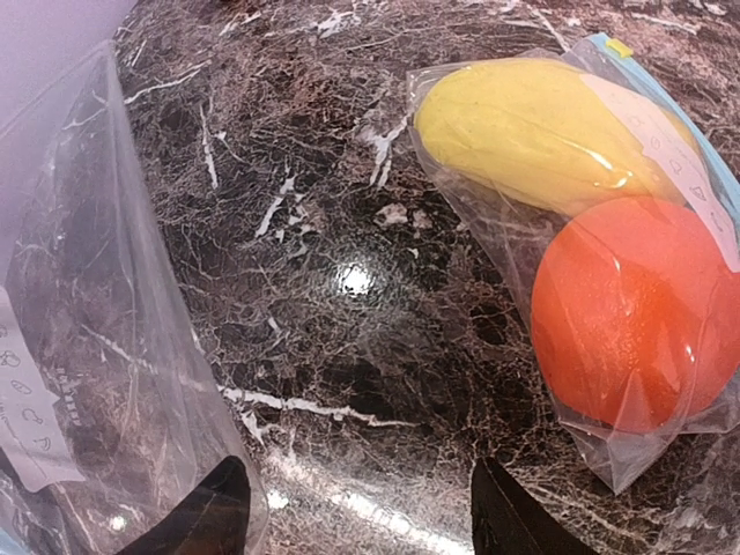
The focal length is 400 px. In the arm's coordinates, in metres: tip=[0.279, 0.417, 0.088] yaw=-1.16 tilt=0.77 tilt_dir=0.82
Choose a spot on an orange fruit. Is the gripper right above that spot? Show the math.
Orange fruit: at (636, 294)
Going straight down, the gripper lands at: (423, 436)
Error right in the picture ≈ 0.072 m
Error up in the picture ≈ 0.044 m
Picture right, in the arm's axes = (cos(yaw), sin(yaw)) = (cos(-1.16), sin(-1.16)) = (0.399, -0.917)
Picture up, in the arm's axes = (-sin(yaw), cos(yaw)) = (0.917, 0.399)
Move = error right * picture right + error up * picture up = 0.072 * (0.399, -0.917) + 0.044 * (0.917, 0.399) = (0.069, -0.048) m
New position = tip + move = (0.279, 0.417) + (0.069, -0.048) = (0.348, 0.369) m
Distance to move = sqrt(0.069^2 + (-0.048)^2) = 0.084 m
Lined up (within 0.02 m)? 0.084 >= 0.02, so no
